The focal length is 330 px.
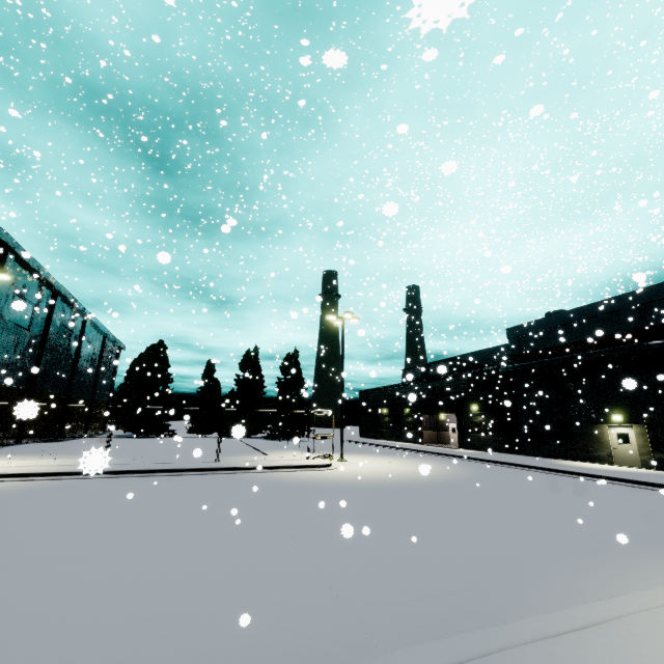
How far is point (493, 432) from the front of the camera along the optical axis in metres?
30.6

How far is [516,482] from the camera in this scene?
612 inches

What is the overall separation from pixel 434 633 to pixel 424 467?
202cm

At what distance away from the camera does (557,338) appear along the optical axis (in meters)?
26.3

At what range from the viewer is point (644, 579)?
592 centimetres

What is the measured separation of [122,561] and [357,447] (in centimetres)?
3088

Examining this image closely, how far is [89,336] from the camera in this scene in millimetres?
47438

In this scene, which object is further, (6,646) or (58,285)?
(58,285)

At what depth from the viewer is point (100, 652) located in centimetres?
381

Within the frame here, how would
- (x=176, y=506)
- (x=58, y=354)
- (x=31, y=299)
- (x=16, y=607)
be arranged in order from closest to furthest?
(x=16, y=607) → (x=176, y=506) → (x=31, y=299) → (x=58, y=354)

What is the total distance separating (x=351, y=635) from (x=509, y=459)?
934 inches

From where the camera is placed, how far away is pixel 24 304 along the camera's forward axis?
5.46 meters

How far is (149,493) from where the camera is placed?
12.0 m

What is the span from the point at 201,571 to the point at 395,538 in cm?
426

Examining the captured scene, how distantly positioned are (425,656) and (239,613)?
2.64m

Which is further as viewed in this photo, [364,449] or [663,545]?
[364,449]

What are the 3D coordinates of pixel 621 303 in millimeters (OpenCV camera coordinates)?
(19366, -1905, 22172)

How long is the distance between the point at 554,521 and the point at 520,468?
12423mm

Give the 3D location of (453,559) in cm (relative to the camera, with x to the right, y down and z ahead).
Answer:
(243, 453, 661)

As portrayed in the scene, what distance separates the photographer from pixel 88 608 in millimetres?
4691

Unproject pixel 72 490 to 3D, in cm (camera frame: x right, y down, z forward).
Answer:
(-967, 589, 1235)

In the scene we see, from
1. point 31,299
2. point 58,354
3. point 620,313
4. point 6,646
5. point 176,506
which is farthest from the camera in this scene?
point 58,354

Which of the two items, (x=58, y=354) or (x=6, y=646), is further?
(x=58, y=354)
